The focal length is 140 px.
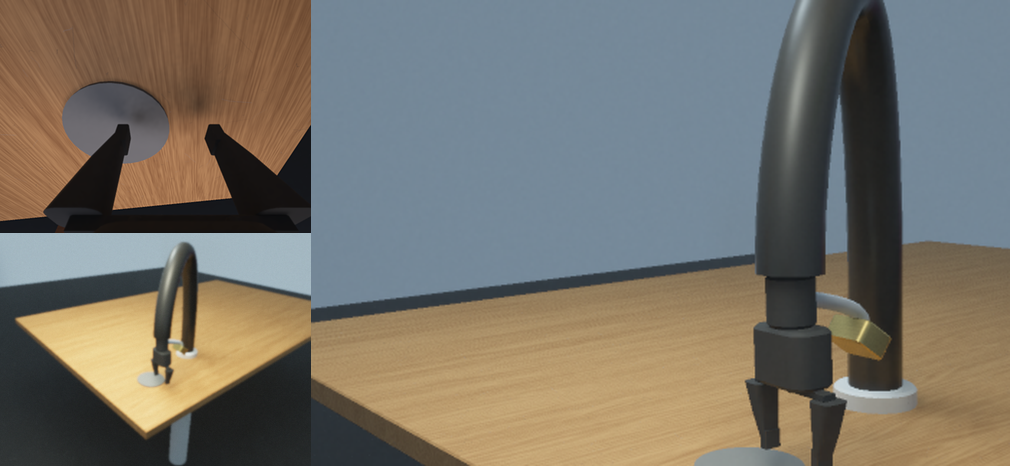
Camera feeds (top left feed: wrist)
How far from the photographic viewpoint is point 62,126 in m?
0.130

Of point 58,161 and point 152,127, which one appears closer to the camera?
point 152,127

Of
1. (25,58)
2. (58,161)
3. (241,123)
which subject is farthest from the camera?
(58,161)

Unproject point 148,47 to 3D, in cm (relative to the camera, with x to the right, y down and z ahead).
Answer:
(-0.4, -4.7, 9.3)

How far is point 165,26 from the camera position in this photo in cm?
8.6

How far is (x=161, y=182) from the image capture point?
0.193 m

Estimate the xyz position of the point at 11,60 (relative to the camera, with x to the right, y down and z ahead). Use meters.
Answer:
(-0.100, -0.039, 0.095)

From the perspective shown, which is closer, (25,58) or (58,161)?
(25,58)

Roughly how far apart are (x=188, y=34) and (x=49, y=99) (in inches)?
4.66

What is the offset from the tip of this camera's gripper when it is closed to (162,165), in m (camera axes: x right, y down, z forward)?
(-0.002, 0.049, 0.062)

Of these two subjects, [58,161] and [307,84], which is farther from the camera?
[58,161]

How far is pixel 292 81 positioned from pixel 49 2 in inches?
7.04

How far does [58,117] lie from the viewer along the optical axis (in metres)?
0.123

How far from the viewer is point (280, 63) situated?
0.102m

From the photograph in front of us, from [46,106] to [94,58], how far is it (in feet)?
0.207

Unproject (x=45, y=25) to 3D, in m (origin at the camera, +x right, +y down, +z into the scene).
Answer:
(-0.068, -0.056, 0.084)

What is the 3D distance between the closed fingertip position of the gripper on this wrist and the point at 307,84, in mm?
122

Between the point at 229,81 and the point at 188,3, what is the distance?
2.45 inches

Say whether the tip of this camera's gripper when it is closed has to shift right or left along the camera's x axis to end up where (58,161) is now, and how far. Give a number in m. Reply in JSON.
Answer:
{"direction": "left", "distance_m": 0.124}

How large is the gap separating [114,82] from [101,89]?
1.1 centimetres

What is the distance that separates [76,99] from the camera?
0.109 meters

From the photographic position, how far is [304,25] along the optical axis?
0.088 m

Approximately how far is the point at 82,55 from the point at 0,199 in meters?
0.274

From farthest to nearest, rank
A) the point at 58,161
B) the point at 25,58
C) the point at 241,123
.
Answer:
the point at 58,161, the point at 241,123, the point at 25,58

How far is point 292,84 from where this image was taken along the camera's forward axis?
0.369 ft

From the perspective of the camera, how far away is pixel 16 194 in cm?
20.0

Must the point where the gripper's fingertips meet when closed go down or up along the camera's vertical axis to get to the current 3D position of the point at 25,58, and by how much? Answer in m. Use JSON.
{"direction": "up", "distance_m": 0.052}
